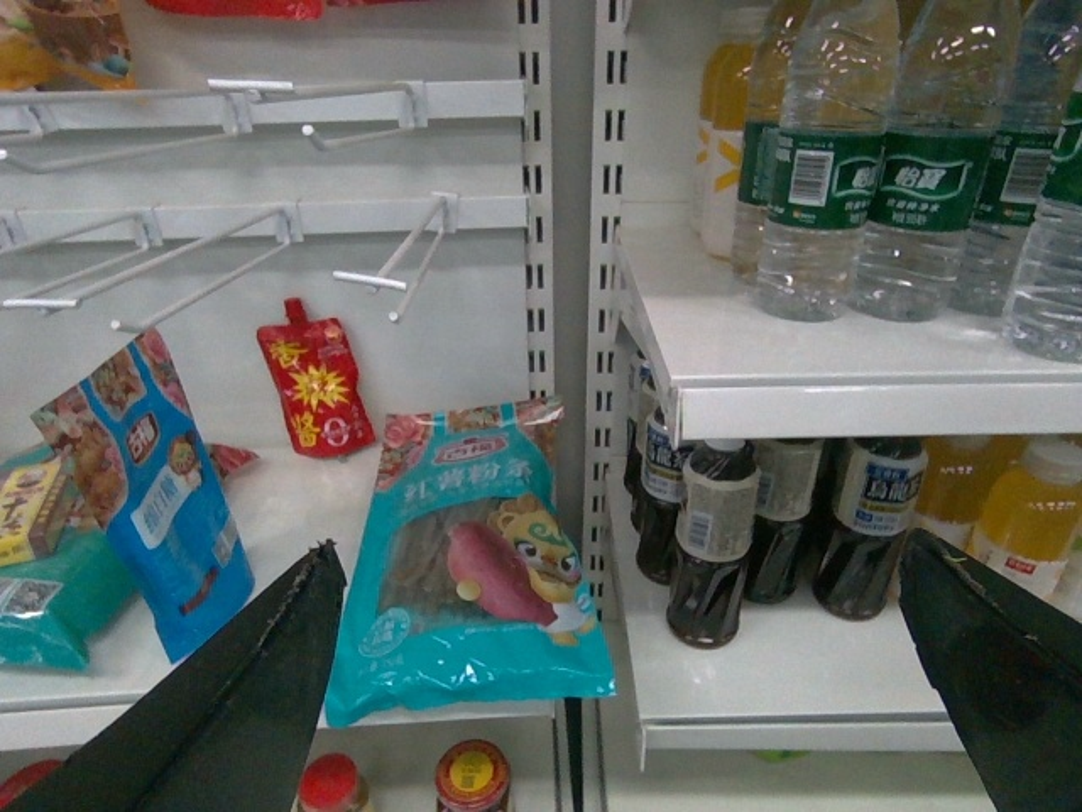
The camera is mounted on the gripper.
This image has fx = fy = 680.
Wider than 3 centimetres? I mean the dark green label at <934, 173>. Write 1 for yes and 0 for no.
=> 1
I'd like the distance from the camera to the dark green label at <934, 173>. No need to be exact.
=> Depth: 40 centimetres.
